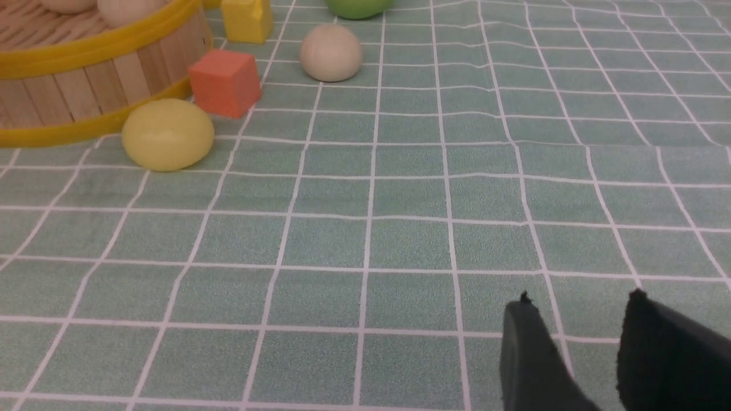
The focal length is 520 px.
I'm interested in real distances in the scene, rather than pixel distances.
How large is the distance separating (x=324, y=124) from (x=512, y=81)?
0.155 metres

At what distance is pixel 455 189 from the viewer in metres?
0.319

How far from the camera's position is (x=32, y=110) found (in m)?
0.348

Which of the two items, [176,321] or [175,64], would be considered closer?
[176,321]

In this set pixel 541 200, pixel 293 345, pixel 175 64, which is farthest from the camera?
pixel 175 64

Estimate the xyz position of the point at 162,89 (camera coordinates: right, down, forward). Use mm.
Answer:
(-160, -94, 389)

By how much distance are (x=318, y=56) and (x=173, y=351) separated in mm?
254

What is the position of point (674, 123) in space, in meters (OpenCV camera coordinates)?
(0.210, -0.065, 0.368)

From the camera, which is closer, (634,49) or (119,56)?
(119,56)

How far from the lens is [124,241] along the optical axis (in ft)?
0.999

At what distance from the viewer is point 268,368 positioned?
23.7cm

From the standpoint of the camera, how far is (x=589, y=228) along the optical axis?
0.951 ft

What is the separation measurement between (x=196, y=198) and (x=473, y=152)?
18.2cm

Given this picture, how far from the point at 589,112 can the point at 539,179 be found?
0.093m

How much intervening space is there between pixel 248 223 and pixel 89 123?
0.154 m

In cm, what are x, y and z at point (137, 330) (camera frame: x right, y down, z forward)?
(-11.8, 5.7, 25.8)

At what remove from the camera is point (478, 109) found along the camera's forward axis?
1.264 feet

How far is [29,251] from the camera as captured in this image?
30.3 cm

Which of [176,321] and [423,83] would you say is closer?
[176,321]

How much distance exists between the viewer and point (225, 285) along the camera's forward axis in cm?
27.5

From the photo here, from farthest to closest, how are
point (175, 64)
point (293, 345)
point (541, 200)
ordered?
point (175, 64) > point (541, 200) > point (293, 345)

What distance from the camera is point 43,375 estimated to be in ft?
0.797
